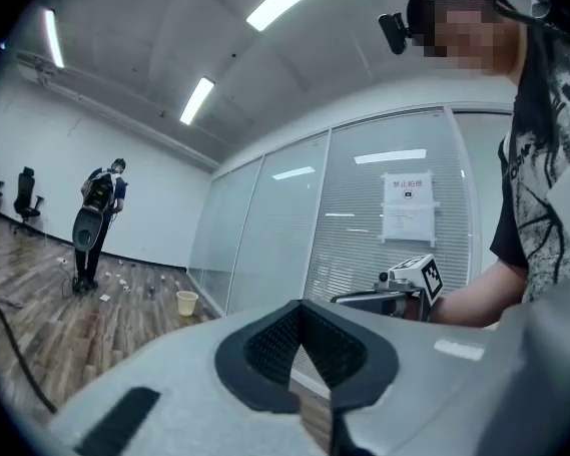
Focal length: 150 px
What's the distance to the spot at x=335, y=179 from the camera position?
around 119.9 centimeters

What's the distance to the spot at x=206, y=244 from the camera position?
around 276.0 centimeters

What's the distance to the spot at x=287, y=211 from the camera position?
around 148.6 centimeters

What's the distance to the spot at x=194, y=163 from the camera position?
around 336.6 centimeters

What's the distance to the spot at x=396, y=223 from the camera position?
around 81.3 centimeters

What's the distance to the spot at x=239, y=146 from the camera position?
around 292.8 centimeters

